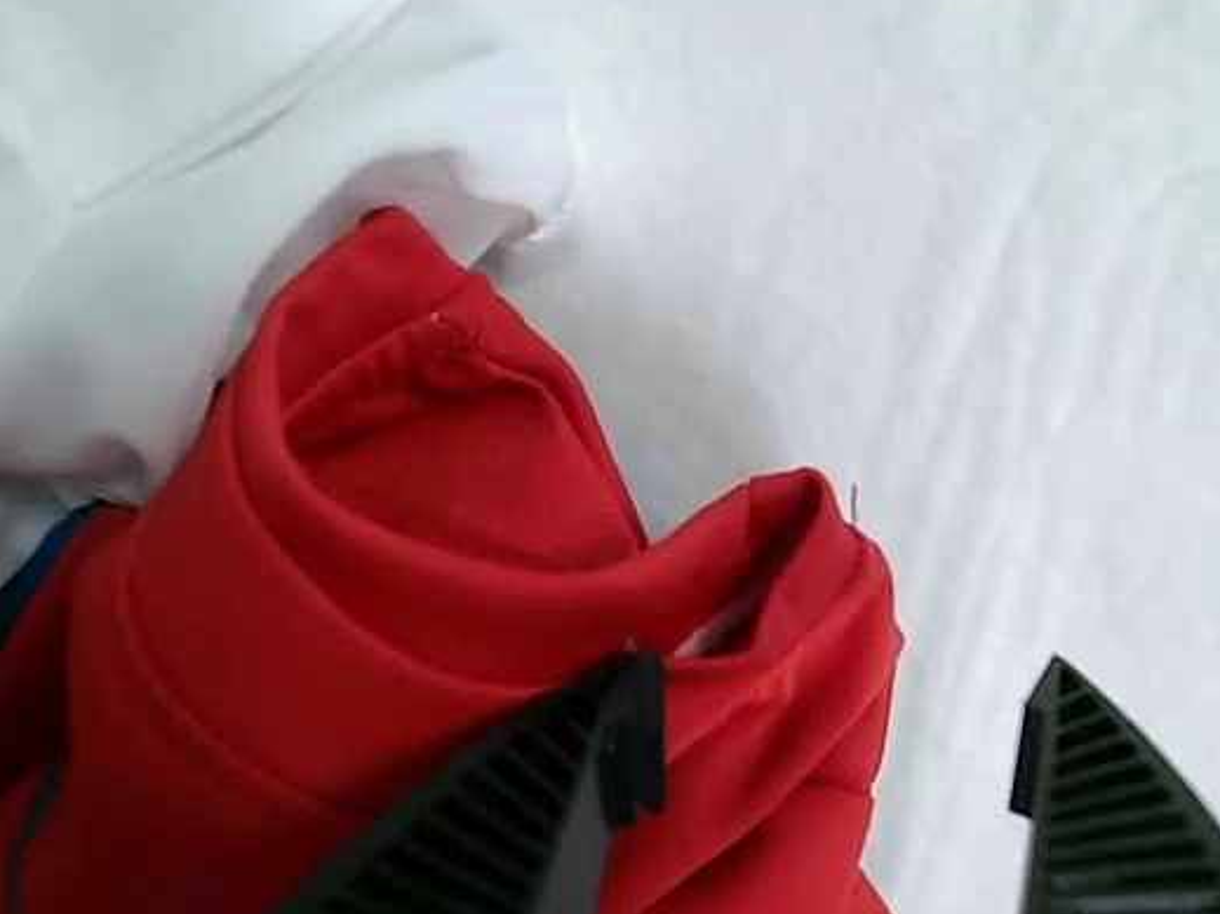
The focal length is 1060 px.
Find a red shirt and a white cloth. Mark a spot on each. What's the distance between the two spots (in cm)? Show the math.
Red shirt: pixel (428, 656), depth ≈ 11.4 cm
White cloth: pixel (196, 165), depth ≈ 12.9 cm
Difference across the image ≈ 6.6 cm
Depth difference = 12.9 - 11.4 = 1.5 cm
Total distance = √(difference across the image² + depth difference²) = √(6.6² + 1.5²) = 6.8 cm
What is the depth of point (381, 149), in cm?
12.4
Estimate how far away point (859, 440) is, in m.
0.18
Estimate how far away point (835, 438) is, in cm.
18.2
